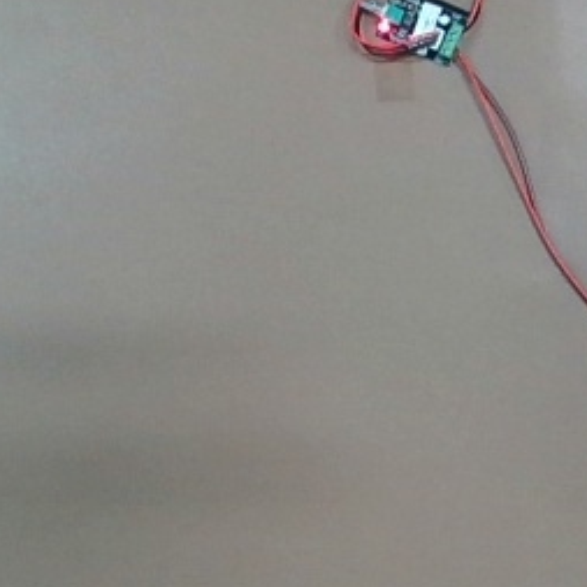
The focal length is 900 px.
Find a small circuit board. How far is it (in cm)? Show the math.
Location: (425, 22)
Opposite edges: (382, 8), (460, 40)
Size in the image = √((460 − 382)² + (40 − 8)²) = 84 px
Physical size ≈ 5.1 cm
Depth = focal length × physical size ÷ size in the image = 900 × 5.1 ÷ 84 = 54.6 cm
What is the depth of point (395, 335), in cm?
57.3
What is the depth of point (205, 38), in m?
0.56
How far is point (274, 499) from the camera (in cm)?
58.3
